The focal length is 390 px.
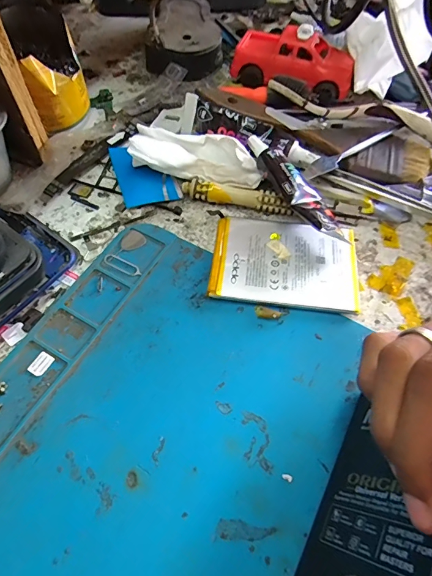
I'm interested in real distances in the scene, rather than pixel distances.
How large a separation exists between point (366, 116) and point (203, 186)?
0.458 ft

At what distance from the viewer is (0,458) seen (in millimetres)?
176

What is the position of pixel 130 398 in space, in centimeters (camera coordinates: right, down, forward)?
(-4.4, 5.7, 19.4)

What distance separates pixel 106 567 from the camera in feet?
0.518

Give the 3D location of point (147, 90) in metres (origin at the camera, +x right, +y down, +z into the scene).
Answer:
(-0.056, -0.161, 0.322)

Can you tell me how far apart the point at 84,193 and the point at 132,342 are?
121 millimetres

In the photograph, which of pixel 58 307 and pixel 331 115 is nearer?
pixel 58 307

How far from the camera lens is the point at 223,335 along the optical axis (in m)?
0.214

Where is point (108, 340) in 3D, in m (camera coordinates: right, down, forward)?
(-0.060, 0.029, 0.210)

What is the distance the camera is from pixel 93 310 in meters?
0.219

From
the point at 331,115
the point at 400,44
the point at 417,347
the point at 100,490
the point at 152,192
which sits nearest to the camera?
the point at 417,347

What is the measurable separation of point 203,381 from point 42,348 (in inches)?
3.52

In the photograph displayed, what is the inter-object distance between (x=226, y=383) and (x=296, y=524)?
0.071 meters

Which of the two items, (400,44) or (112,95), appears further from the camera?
(112,95)

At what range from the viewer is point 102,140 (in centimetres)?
29.2

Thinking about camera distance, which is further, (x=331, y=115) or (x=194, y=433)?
(x=331, y=115)

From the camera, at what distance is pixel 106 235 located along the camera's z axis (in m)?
0.250

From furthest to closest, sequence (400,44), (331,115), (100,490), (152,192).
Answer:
(331,115) > (152,192) > (400,44) > (100,490)

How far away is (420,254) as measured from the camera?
9.83 inches

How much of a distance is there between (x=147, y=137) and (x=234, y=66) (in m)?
0.112

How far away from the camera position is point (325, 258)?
240 mm

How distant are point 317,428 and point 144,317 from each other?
0.109m

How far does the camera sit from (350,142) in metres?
0.289
